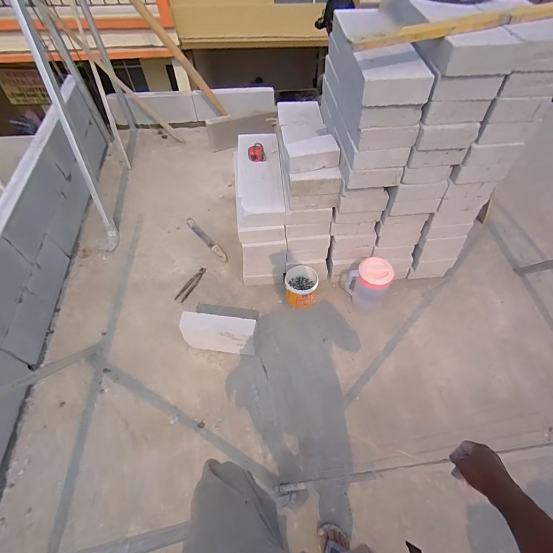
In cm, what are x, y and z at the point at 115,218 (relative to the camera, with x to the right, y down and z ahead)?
(-96.1, -34.6, 203.9)

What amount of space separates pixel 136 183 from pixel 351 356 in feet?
5.770

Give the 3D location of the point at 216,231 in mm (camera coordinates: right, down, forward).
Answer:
(-352, -268, 1970)

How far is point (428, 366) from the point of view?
1404mm

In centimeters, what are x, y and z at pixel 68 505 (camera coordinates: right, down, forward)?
(-72.8, 81.1, 116.9)

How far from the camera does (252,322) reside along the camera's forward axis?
1315 millimetres

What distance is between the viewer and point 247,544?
50.7 cm

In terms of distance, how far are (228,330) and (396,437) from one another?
80.2 centimetres

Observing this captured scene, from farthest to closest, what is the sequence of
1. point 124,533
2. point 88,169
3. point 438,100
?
point 88,169, point 124,533, point 438,100

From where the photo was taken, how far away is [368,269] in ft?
4.560

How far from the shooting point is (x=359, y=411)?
1.290 meters

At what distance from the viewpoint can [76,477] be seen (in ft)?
4.012

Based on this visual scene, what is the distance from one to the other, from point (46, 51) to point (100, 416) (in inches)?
89.01

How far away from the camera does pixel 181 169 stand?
7.594 feet

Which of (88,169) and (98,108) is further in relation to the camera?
(98,108)

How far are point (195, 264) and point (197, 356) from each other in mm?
551

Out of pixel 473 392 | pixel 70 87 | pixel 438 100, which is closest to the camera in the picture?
pixel 438 100

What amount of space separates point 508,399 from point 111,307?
1.895 meters

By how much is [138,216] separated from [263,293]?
0.955 metres

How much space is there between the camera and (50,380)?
4.702 feet

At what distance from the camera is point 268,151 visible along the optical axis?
1.633 m

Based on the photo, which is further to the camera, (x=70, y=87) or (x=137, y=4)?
(x=70, y=87)

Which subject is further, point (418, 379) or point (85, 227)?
point (85, 227)
